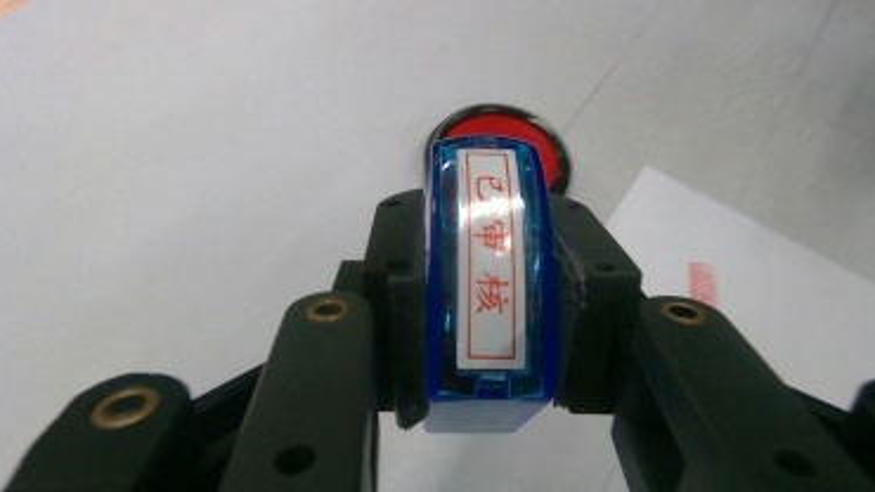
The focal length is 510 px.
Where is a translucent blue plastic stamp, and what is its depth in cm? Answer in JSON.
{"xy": [493, 277], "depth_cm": 9.6}
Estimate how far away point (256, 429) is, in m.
0.06
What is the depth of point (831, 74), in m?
0.30
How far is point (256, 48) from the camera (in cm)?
28.2
